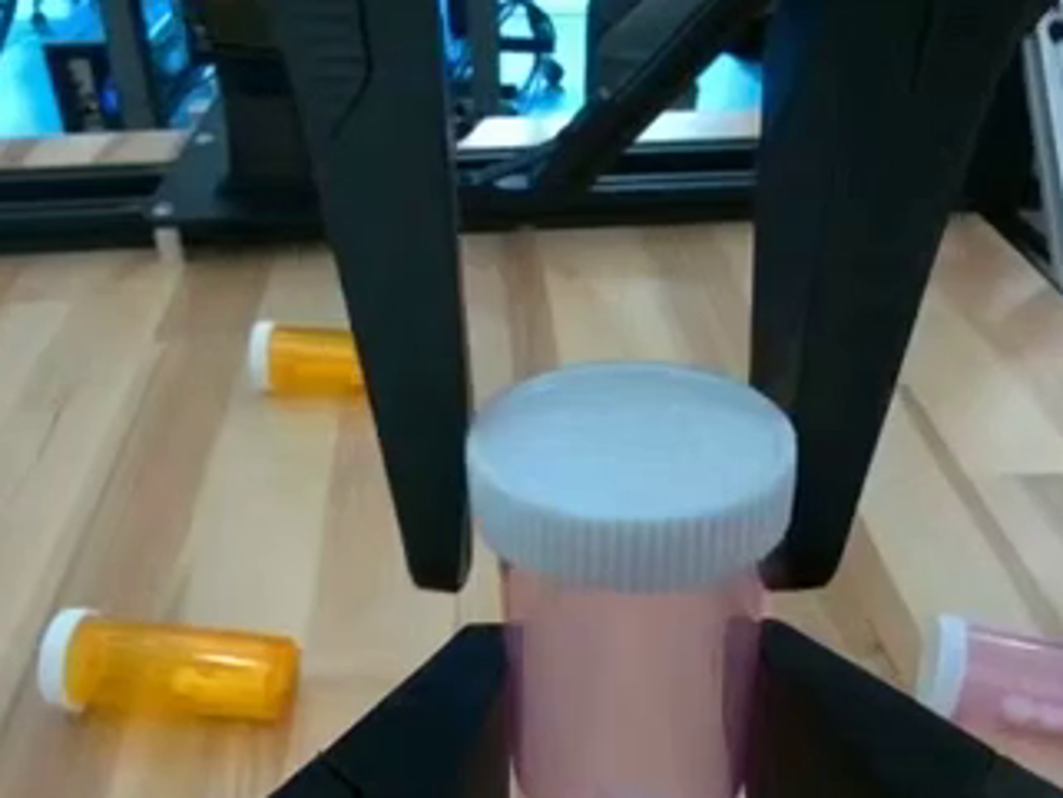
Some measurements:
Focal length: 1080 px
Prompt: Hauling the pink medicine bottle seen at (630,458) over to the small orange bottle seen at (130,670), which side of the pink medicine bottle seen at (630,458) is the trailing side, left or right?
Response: right

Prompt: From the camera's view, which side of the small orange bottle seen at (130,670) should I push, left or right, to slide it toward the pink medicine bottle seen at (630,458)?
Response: left

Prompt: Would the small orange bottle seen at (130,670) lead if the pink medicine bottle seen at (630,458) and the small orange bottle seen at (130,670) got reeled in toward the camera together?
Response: no

